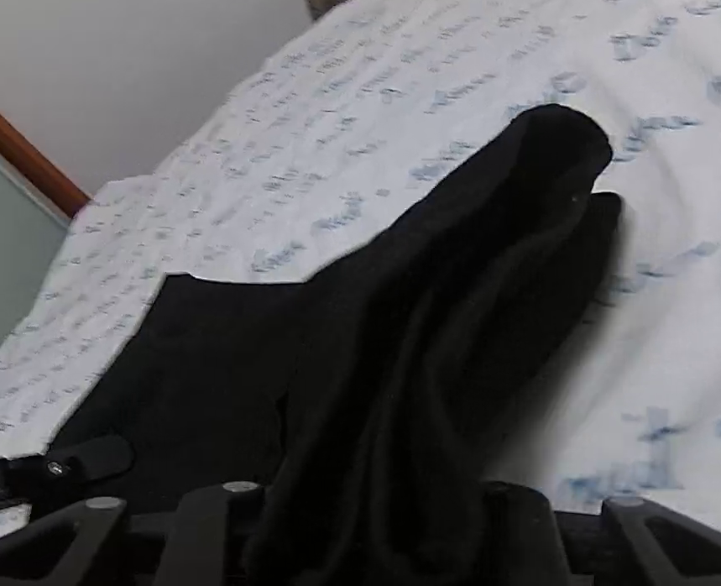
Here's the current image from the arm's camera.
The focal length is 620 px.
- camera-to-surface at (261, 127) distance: 64 cm
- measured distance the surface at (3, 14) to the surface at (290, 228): 123 cm
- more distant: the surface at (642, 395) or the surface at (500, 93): the surface at (500, 93)
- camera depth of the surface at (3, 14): 115 cm
